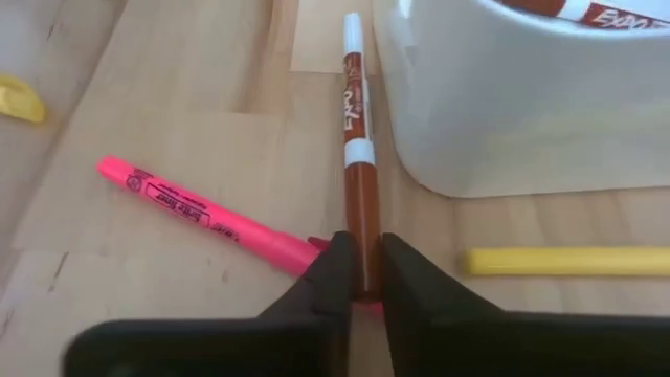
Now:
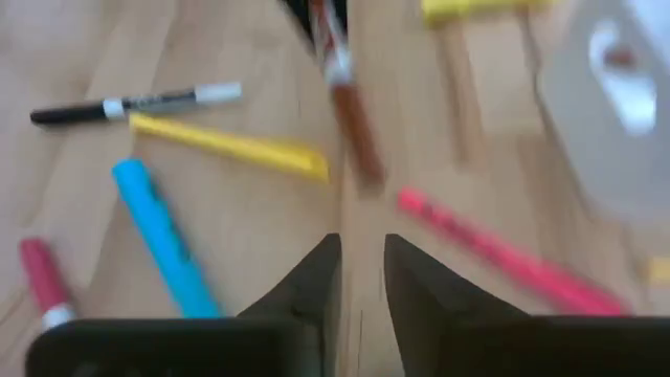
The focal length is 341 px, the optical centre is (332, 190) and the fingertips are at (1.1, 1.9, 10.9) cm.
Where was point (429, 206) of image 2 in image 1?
[139, 175]
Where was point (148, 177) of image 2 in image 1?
out of view
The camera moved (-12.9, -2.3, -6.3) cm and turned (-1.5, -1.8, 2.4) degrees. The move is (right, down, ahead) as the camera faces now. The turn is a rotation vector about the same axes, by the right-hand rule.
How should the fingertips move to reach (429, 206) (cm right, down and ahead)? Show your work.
In image 1: (139, 175)
Lens distortion: small
Corrected for the turn = (139, 175) rotated by (1.5, 1.8, -2.4) degrees = (152, 174)
Disparity in x = 152 - 429 = -277 px
Pixels from centre = 152 - 332 = -180 px
Depth = (focal length * move right - pixels from centre * move ahead) / disparity = (341 * (-12.9) - (-180) * (-6.3)) / (-277) = (-4398.9 - 1134) / (-277) = -5532.9 / (-277) = 20.0 cm
Right of the camera = (x - centre x) * depth / focal length = (429 - 332) * 20.0 / 341 = 5.7 cm
Down from the camera = (y - centre y) * depth / focal length = (206 - 190) * 20.0 / 341 = 0.9 cm
Offset = (right, down, depth) - fingertips = (5.7, 0.9, 20.0) - (1.1, 1.9, 10.9) = (4.6, -1.0, 9.1) cm
Is that point where the fingertips would close? no
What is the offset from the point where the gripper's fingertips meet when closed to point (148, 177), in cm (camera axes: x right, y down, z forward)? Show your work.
In image 1: out of view, so can't triangulate
Estimated depth ~ 19.3 cm
Right of the camera = (x - centre x) * depth / focal length = (148 - 332) * 19.3 / 341 = -10.4 cm
Down from the camera = (y - centre y) * depth / focal length = (177 - 190) * 19.3 / 341 = -0.7 cm
Offset = (right, down, depth) - fingertips = (-10.4, -0.7, 19.3) - (1.1, 1.9, 10.9) = (-11.5, -2.6, 8.4) cm
Is that point where the fingertips would close? no
